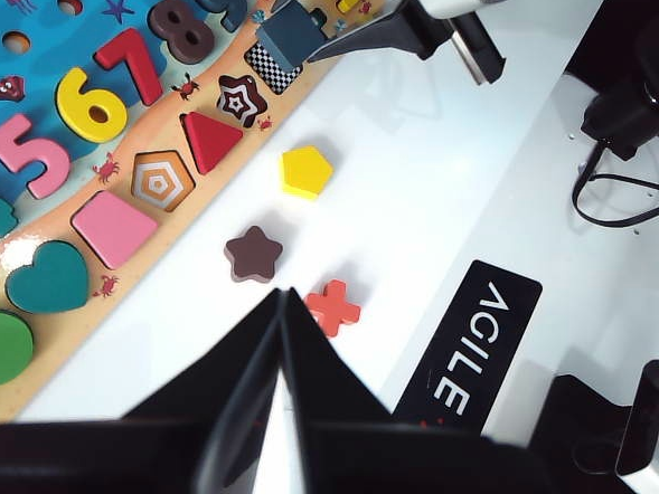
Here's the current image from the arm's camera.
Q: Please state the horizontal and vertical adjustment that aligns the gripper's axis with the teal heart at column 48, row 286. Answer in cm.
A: Left: 13 cm, down: 6 cm
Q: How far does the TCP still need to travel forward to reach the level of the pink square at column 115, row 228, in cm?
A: 12 cm
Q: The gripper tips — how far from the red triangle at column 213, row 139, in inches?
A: 7 in
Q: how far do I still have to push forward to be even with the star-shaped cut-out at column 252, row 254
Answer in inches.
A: 5 in
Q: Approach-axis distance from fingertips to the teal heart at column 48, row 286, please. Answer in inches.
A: 4 in
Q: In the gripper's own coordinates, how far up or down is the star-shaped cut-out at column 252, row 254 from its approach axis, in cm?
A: Down: 7 cm
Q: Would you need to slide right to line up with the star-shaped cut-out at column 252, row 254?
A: No
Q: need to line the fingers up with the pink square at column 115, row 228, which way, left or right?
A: Left
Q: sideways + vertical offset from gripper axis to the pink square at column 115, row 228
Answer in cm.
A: Left: 10 cm, down: 4 cm
